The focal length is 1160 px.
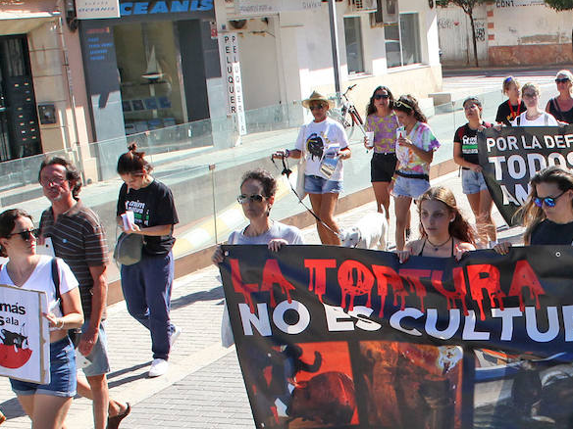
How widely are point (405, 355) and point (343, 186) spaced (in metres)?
11.0

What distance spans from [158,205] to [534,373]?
402 centimetres

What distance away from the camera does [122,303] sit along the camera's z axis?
40.2 ft

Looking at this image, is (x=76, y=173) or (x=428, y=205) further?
(x=76, y=173)

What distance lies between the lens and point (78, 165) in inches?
565

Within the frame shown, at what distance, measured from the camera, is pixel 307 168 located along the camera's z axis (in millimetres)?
12265

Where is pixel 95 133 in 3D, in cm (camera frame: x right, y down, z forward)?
(-369, -156, 2335)

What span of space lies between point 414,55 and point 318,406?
32596 millimetres

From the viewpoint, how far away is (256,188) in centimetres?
669

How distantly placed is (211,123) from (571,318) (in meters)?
10.9

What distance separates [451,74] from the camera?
53124 millimetres

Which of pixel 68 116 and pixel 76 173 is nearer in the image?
pixel 76 173

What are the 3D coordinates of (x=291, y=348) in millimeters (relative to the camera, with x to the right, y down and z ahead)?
(29, 725, 6263)

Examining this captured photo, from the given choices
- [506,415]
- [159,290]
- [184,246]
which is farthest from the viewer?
[184,246]

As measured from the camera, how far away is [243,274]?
633 cm

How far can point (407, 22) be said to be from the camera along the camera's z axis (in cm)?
3746

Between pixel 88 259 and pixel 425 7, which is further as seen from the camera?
pixel 425 7

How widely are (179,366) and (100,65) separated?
574 inches

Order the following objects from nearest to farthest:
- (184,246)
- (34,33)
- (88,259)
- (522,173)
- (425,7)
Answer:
(88,259)
(522,173)
(184,246)
(34,33)
(425,7)

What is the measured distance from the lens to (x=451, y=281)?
19.1 ft

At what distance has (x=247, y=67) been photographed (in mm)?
30510

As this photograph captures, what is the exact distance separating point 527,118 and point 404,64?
25.7m

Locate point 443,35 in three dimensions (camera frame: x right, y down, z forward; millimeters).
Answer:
(7893, -8943, 58179)
